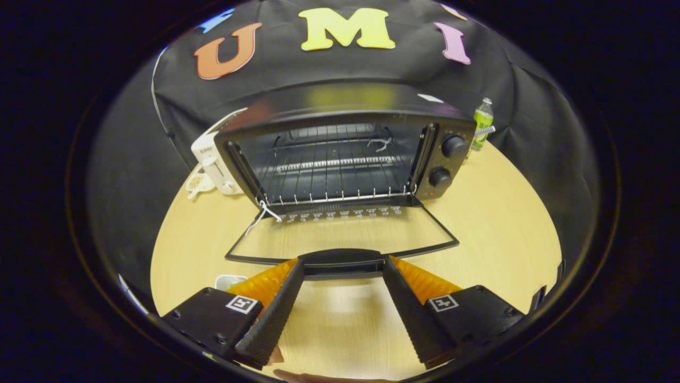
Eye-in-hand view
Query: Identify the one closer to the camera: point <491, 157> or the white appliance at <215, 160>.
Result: Pretty sure it's the white appliance at <215, 160>.
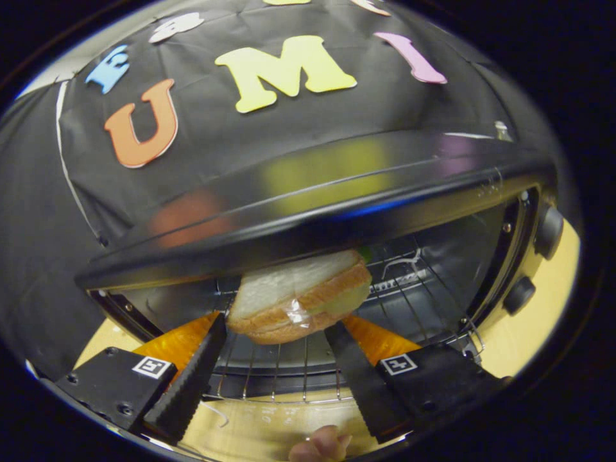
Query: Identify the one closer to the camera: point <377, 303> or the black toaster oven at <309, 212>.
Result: Pretty sure it's the black toaster oven at <309, 212>.
